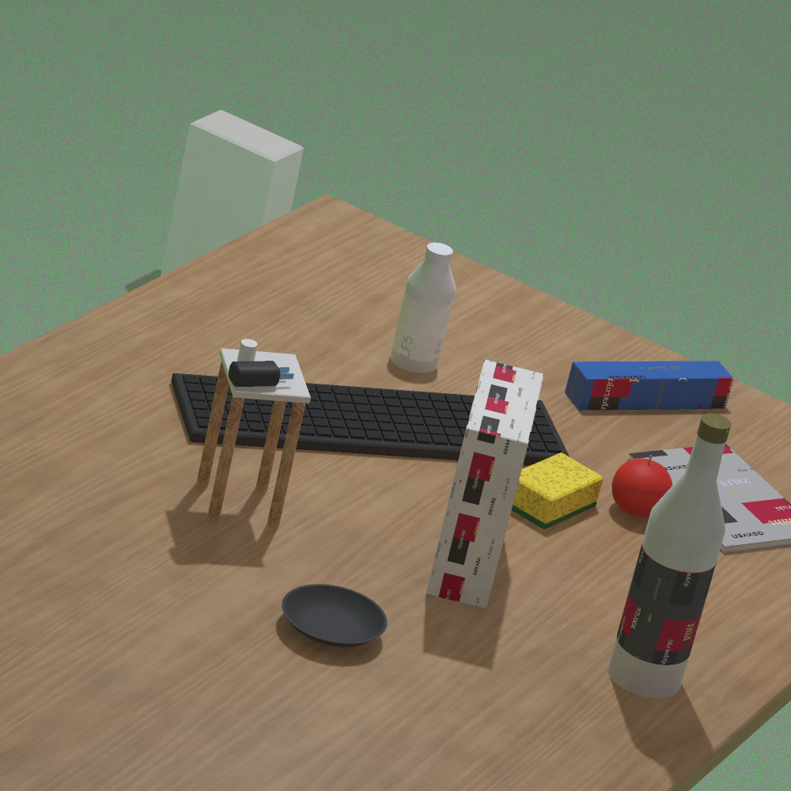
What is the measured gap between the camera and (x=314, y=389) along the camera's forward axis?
3.922m

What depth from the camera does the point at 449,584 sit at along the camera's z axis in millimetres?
3608

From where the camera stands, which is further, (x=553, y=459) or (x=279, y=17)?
(x=279, y=17)

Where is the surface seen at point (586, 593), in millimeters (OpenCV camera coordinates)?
(200, 208, 3684)

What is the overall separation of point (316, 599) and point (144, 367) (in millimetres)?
489

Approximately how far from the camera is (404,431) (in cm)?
387.9

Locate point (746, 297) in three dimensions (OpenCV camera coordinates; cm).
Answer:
(62.2, -17.5, 622.8)

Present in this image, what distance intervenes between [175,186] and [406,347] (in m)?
2.175

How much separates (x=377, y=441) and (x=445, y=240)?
7.725 feet

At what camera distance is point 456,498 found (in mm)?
3562

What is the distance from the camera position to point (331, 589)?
11.657 feet

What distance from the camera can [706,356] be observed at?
19.641 feet

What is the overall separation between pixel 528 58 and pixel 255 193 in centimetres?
166.5

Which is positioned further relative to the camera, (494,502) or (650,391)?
(650,391)

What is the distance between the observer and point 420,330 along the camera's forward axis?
401.9 cm

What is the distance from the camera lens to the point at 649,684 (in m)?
3.522

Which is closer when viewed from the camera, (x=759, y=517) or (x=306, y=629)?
(x=306, y=629)
